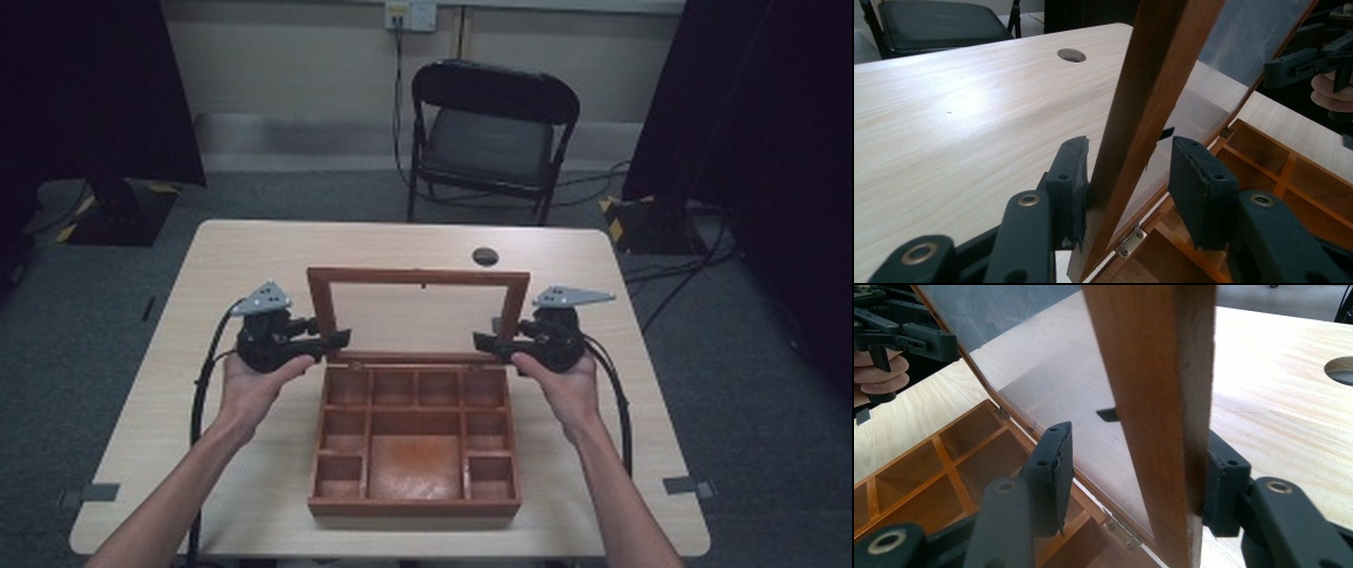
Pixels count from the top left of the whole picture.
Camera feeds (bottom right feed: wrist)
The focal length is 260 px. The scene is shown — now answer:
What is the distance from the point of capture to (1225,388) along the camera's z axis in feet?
0.916

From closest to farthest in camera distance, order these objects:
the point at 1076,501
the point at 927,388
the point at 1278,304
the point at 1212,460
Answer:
the point at 1212,460 → the point at 1076,501 → the point at 927,388 → the point at 1278,304

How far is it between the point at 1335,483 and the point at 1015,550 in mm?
234

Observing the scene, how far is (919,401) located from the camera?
0.440 m

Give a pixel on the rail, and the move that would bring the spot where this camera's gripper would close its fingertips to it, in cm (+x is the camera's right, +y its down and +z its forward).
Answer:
[1160, 403], offset (0.2, -1.1, -6.4)

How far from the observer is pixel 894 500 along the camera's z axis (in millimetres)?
241

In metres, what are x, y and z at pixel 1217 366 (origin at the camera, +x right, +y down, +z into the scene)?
(0.137, -0.071, 0.307)

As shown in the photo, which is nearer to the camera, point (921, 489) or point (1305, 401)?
point (921, 489)

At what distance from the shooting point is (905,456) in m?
0.252

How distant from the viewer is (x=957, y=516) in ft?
0.771

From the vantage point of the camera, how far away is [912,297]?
25.2cm

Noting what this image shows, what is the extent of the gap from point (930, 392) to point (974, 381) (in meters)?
0.089

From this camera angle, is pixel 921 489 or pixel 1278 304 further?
pixel 1278 304

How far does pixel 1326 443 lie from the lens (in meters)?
0.209

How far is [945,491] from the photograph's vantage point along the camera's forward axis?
22.3cm

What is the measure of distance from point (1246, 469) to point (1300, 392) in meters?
0.242

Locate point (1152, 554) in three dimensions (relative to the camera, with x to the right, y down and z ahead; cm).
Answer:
(2.7, 7.0, 13.9)

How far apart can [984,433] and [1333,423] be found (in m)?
0.332
